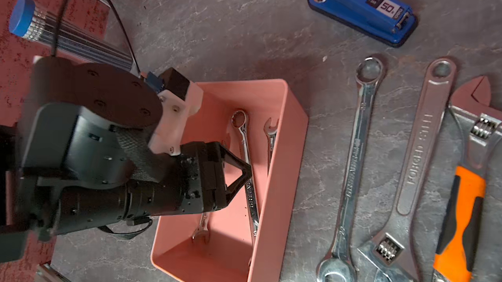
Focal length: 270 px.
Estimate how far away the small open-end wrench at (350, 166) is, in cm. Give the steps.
Real size ~ 24.2 cm
Opposite edges: (335, 275), (366, 57)
Apparent size = sqrt((366 - 335)**2 + (275 - 57)**2) = 220 px
Distance = focal length * real size / apparent size = 270 * 24.2 / 220 = 29.7 cm
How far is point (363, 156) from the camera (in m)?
0.307
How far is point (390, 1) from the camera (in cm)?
28.5
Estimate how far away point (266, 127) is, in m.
0.382
